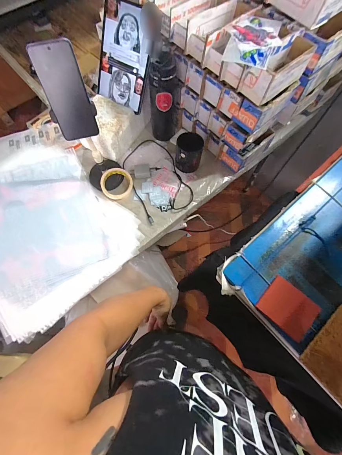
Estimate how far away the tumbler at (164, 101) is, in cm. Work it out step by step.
Edge pixels: (162, 50), (166, 142)
Actual span parallel to the image plane ≈ 27.0 cm
Span in pixels = sqrt((166 - 162)^2 + (142 - 50)^2) = 92 px
Focal length ≈ 230 px
Distance = focal length * actual span / span in pixels = 230 * 27.0 / 92 = 67.5 cm
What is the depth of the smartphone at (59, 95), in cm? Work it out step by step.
Edge pixels: (46, 40), (83, 138)
Actual span parallel to the image plane ≈ 20.4 cm
Span in pixels = sqrt((83 - 46)^2 + (138 - 40)^2) = 105 px
Distance = focal length * actual span / span in pixels = 230 * 20.4 / 105 = 44.7 cm
